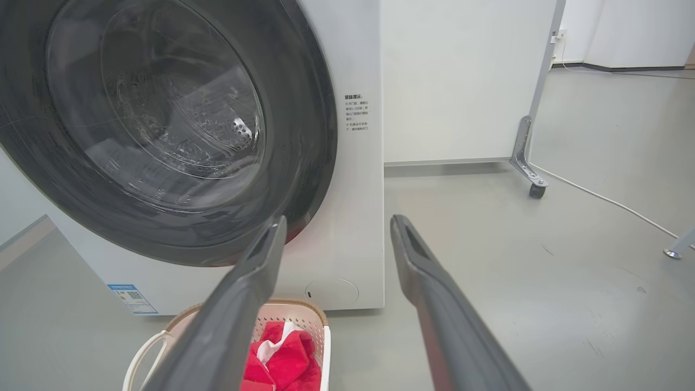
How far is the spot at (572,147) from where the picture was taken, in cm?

121.1 centimeters

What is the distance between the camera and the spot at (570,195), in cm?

92.0 centimeters

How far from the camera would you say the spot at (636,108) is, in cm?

155.1 centimeters

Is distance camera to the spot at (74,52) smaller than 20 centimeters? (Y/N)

N

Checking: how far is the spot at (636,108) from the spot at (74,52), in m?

2.512 meters

